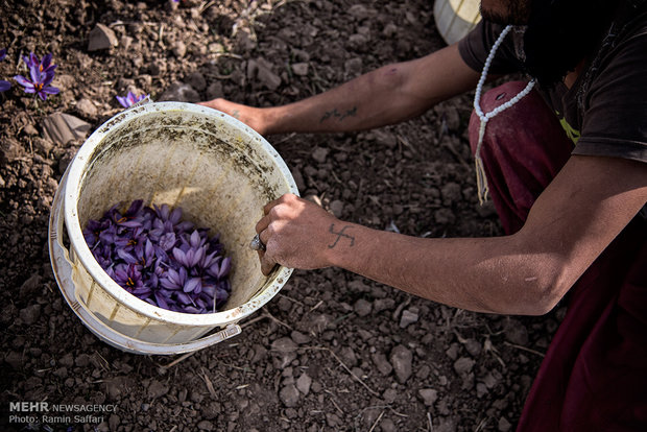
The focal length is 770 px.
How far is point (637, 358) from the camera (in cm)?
87.3
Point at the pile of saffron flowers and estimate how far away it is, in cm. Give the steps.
Location: (161, 258)
Edges: (89, 220), (230, 292)
Size in pixels = √((230 - 89)² + (292 - 220)²) = 158 px
Physical size ≈ 20.2 cm
Depth = focal length · physical size / size in pixels = 770 · 20.2 / 158 = 98.4 cm
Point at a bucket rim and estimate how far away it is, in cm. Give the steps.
Location: (95, 266)
Edges: (99, 126), (235, 320)
Size in pixels = √((235 - 99)² + (320 - 126)²) = 237 px
Physical size ≈ 25.3 cm
Depth = focal length · physical size / size in pixels = 770 · 25.3 / 237 = 82.2 cm
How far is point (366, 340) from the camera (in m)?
1.07
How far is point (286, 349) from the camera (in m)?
1.04
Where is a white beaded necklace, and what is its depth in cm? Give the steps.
Location: (488, 115)
Edges: (480, 202), (505, 27)
Size in pixels = √((505 - 480)² + (202 - 27)²) = 177 px
Physical size ≈ 24.1 cm
Depth = focal length · physical size / size in pixels = 770 · 24.1 / 177 = 104.8 cm
